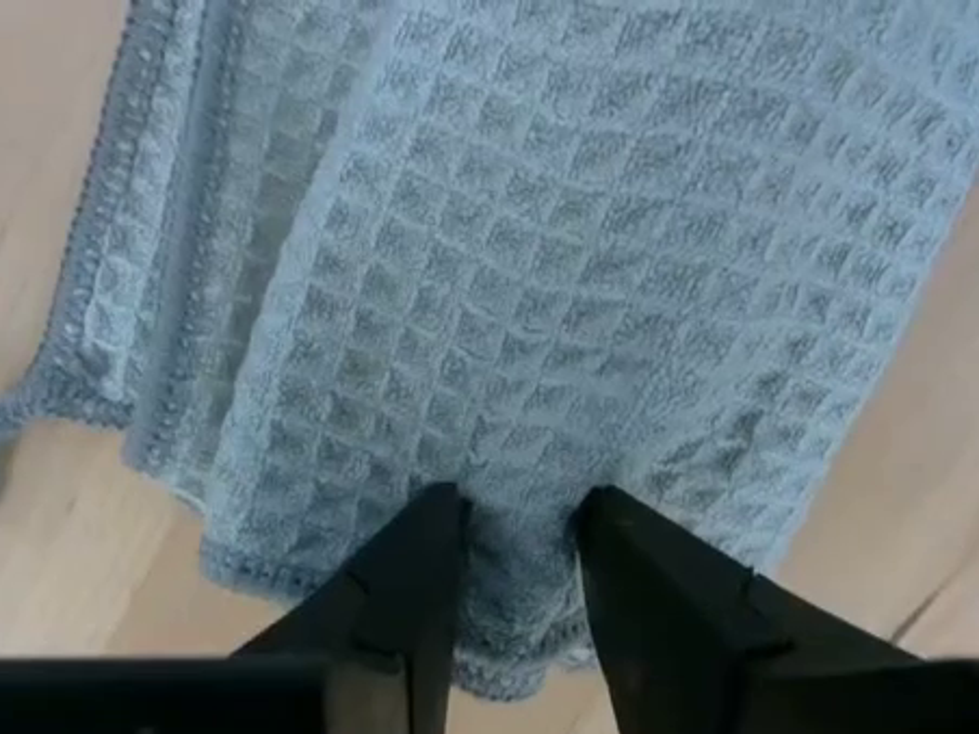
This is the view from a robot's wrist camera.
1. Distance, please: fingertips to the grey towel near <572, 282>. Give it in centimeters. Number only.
3.9
